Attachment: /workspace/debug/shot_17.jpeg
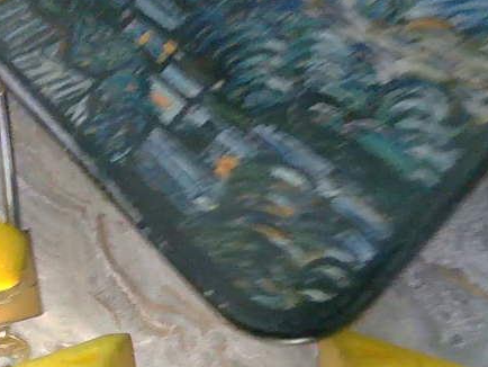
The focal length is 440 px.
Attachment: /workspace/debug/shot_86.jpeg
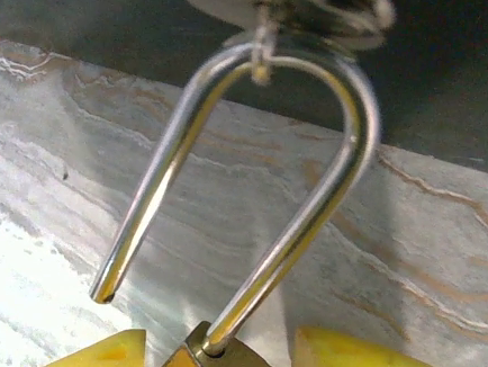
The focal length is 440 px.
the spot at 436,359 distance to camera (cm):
8.9
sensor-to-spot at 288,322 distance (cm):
9.8
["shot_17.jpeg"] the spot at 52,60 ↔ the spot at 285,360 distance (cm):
10.7
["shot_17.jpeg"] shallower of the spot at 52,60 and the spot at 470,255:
spot at 52,60
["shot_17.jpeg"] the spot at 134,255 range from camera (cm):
15.8
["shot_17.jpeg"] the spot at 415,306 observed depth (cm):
13.3
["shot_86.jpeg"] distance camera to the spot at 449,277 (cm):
9.1
